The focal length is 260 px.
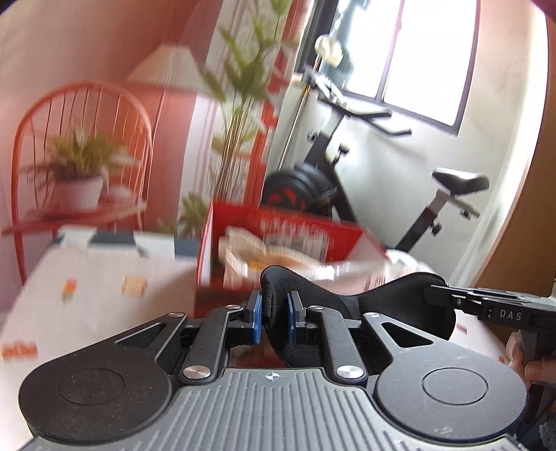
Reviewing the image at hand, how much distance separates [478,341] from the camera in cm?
41.5

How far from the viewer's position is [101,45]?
0.407 m

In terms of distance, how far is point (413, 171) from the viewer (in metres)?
1.146

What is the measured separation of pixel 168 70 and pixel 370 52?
4.572ft

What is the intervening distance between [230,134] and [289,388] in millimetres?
912

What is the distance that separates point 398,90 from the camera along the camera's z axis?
4.091 ft

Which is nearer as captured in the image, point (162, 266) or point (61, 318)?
point (61, 318)

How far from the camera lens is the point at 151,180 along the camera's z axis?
0.738m

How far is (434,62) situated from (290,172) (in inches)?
44.61

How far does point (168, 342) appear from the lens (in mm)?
73

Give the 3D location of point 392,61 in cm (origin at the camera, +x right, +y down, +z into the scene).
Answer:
(75.1, -108.8, 121.0)

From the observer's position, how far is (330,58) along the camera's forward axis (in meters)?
1.334

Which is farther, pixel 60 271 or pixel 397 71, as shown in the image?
pixel 397 71

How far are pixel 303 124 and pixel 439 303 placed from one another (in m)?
1.580

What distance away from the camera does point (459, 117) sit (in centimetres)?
99.5

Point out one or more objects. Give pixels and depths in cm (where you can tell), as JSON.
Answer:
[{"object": "bench", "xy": [87, 277], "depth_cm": 34.8}, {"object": "red box", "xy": [312, 229], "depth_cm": 49.1}, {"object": "black cloth", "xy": [382, 298]}]

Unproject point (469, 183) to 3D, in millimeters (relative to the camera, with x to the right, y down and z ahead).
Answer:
(703, -185, 709)

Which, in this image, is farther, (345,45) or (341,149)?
(345,45)
